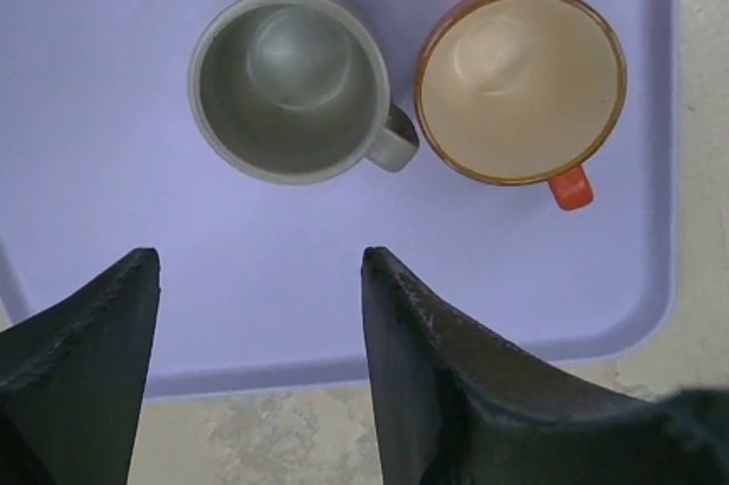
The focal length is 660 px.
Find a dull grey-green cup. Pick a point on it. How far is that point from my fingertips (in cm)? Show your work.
Where the fingertips would meet: pixel (259, 261), depth: about 14.8 cm
Dull grey-green cup: pixel (293, 104), depth: about 26.5 cm
Ahead = object depth - fingertip depth = 26.5 - 14.8 = 11.7 cm
Right of the fingertips: about 0.7 cm
Down from the fingertips: about -4.4 cm
Distance = sqrt(ahead^2 + right^2 + down^2) = sqrt(11.7^2 + 0.7^2 + (-4.4)^2) = 12.5 cm
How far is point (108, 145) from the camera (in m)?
0.290
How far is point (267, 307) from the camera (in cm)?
31.5
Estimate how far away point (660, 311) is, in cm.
28.2
